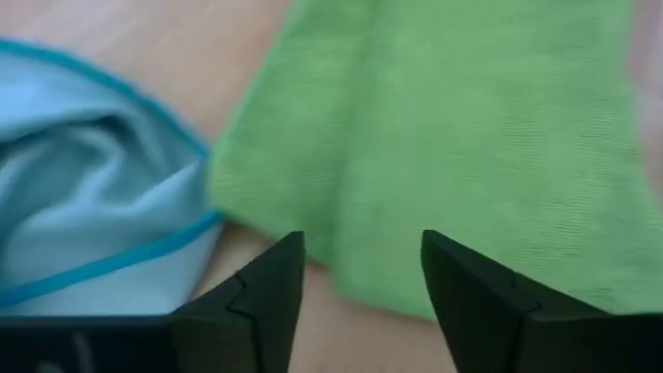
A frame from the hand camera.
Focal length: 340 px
Q1. Which lies at the greater depth: the surface at (204, 185) or the surface at (315, 119)?
A1. the surface at (315, 119)

Q2. How much is the distance from the surface at (485, 275) to the surface at (327, 307)?
A2. 8.8 centimeters

Q3. Seen from the camera, which is farther off, the surface at (573, 30) or the surface at (485, 275)?
A3. the surface at (573, 30)

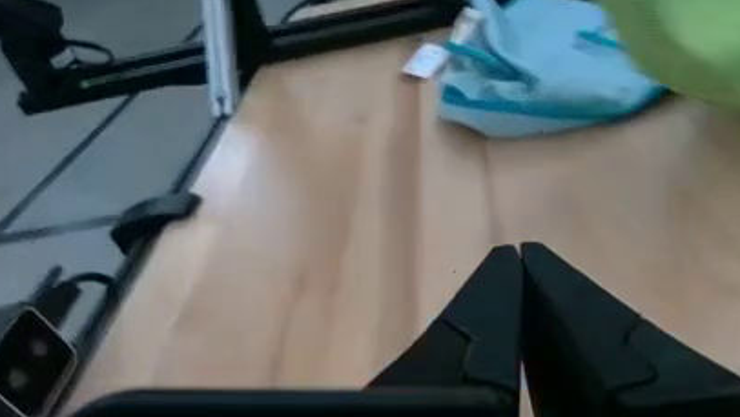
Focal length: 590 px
Q4. Which lies at the greater depth: the surface at (39, 166) or the surface at (534, 264)?
A4. the surface at (39, 166)

Q5. How much is the distance from the surface at (39, 166) to the surface at (172, 106)?
A5. 59.1 centimeters

Q6. Seen from the camera, which is farther off, the surface at (172, 106) or the surface at (498, 20)?
A6. the surface at (172, 106)

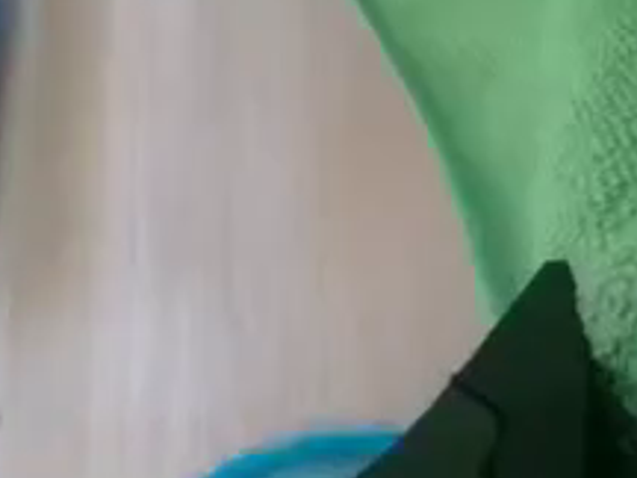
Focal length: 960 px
Q7. How much is the distance from the surface at (199, 361) to the surface at (184, 258)?
A7. 3.0 centimeters

Q8. Seen from the camera, which is farther off, the surface at (213, 104) or the surface at (529, 78)?
A8. the surface at (213, 104)

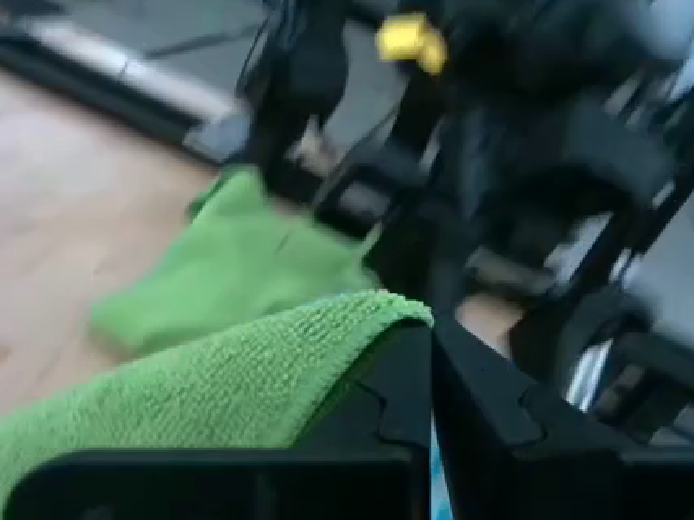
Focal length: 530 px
Q9. How much is the distance from the surface at (95, 17) to the surface at (298, 364)?
A9. 357.0 centimeters

Q10. Seen from the camera, which is farther off, the surface at (192, 332) or the surface at (298, 364)?
A10. the surface at (192, 332)

